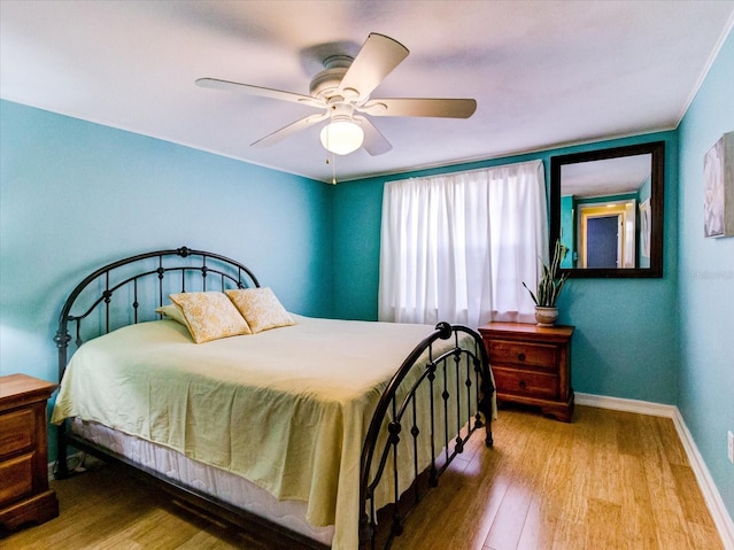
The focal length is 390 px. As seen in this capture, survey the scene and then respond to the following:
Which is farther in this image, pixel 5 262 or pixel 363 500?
pixel 5 262

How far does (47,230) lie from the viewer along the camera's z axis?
2.53m

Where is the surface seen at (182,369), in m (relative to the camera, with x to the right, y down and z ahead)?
(-0.94, 0.48, 2.00)

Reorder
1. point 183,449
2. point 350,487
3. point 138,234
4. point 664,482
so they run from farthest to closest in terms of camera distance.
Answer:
point 138,234
point 664,482
point 183,449
point 350,487

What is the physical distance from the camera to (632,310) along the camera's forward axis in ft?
11.0

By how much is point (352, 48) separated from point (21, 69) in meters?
1.76

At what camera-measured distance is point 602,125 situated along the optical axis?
3.08 meters

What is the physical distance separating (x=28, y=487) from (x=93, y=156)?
81.2 inches

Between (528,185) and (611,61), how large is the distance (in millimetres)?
1671

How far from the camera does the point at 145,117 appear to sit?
2.76 metres

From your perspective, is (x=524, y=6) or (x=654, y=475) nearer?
(x=524, y=6)

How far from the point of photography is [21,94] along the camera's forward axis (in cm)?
235

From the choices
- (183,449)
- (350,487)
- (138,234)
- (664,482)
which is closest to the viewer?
(350,487)

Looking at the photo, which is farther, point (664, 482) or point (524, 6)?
point (664, 482)

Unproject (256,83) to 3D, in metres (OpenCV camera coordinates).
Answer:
(-0.63, -1.10, 2.26)

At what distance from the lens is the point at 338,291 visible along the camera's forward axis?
16.5ft

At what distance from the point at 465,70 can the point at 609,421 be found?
289 centimetres

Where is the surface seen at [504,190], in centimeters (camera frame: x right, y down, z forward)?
(134, -83, 382)

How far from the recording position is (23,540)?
1.94m

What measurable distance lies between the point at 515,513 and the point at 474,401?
73 cm

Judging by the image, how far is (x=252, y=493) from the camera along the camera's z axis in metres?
1.71

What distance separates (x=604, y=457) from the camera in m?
2.60

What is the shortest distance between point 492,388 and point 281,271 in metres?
2.50
